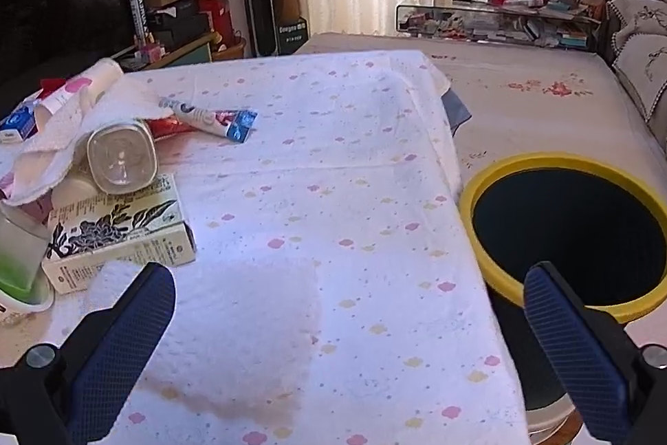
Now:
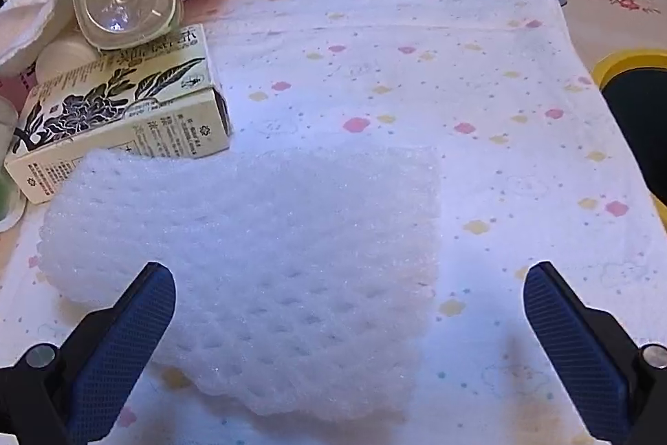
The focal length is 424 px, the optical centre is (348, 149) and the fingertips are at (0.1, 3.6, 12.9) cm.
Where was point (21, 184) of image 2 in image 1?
[53, 280]
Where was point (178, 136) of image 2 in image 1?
[162, 252]
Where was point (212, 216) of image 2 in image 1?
[187, 301]
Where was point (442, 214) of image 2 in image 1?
[325, 296]
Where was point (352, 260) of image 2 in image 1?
[269, 322]
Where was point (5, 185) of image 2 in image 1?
[40, 279]
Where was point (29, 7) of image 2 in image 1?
[45, 151]
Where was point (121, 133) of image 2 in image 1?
[125, 249]
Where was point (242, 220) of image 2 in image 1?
[205, 302]
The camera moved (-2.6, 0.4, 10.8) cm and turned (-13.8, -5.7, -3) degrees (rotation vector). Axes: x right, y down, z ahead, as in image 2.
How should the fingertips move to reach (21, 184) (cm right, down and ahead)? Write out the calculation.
Same point in image 1: (53, 280)
Lens distortion: too large to triangulate
Depth by eye ≈ 16.2 cm
Right of the camera ≈ -16.1 cm
Down from the camera ≈ 1.8 cm
From the fingertips = (right, down, depth) − fingertips = (-16.1, 1.8, 16.2) − (0.1, 3.6, 12.9) = (-16.2, -1.8, 3.3) cm
Would closing now pinch that exact spot? no
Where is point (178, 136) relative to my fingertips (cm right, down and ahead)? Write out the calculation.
Same point in image 1: (162, 252)
Lens distortion: too large to triangulate
Depth by eye ≈ 17.7 cm
Right of the camera ≈ -7.5 cm
Down from the camera ≈ -0.6 cm
From the fingertips = (right, down, depth) − fingertips = (-7.5, -0.6, 17.7) − (0.1, 3.6, 12.9) = (-7.6, -4.2, 4.8) cm
Would closing now pinch that exact spot? no
